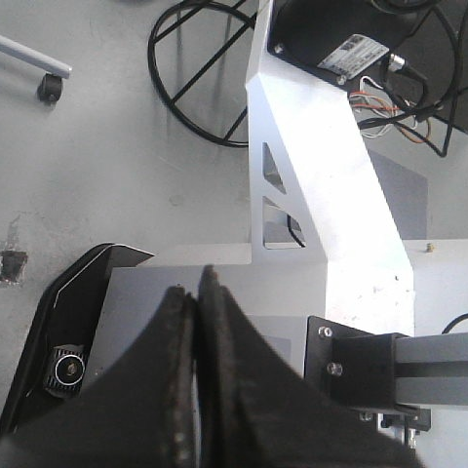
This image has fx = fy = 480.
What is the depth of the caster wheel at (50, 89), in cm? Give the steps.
Physical size: about 7.3 cm
Edges: (44, 102), (57, 76)
Apparent size = sqrt((57 - 44)^2 + (102 - 76)^2) = 29 px
Depth = focal length * physical size / apparent size = 480 * 7.3 / 29 = 120.8 cm
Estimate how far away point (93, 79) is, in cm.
127.1
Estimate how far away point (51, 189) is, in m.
1.121
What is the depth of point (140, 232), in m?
1.198
